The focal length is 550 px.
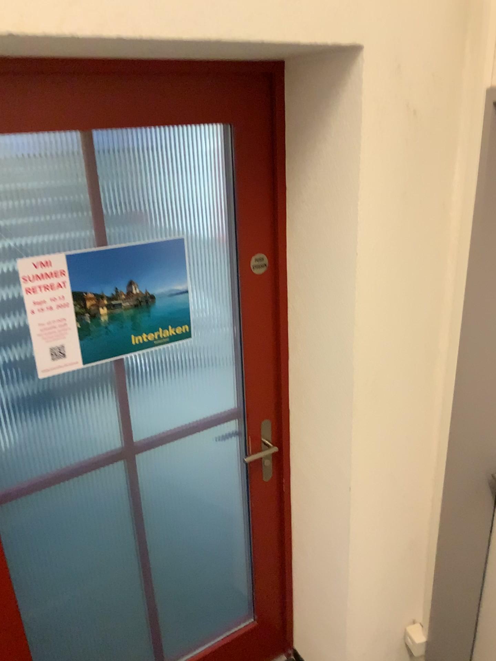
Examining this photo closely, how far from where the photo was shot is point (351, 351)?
1.44 m

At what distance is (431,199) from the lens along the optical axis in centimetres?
141

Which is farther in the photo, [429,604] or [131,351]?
[429,604]

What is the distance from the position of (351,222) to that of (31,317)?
0.80 meters

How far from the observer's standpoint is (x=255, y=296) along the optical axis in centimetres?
160

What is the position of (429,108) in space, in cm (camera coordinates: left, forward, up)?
(-43, 131, 51)

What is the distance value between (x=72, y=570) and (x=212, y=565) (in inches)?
19.4

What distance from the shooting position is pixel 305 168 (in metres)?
1.42

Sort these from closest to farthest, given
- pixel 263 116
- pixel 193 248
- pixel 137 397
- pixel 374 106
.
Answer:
1. pixel 374 106
2. pixel 263 116
3. pixel 193 248
4. pixel 137 397

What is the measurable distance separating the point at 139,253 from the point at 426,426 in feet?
3.22

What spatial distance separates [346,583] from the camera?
5.62 feet

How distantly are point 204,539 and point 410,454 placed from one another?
72cm

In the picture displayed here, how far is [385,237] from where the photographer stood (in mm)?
1365

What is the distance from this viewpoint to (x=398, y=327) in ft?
4.90

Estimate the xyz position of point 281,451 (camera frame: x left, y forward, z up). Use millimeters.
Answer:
(-116, 1840, -430)

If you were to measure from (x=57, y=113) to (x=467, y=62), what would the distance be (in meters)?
0.96

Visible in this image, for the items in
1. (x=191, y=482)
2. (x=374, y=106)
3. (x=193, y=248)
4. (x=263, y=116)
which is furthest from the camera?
(x=193, y=248)

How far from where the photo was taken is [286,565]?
2016 mm

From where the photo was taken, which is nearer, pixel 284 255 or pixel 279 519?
pixel 284 255

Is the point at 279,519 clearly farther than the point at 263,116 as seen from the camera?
Yes

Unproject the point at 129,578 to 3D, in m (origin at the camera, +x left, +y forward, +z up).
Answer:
(0.36, 1.66, -0.77)

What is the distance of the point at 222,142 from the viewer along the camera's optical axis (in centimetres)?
143

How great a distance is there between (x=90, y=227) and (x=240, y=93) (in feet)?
1.67
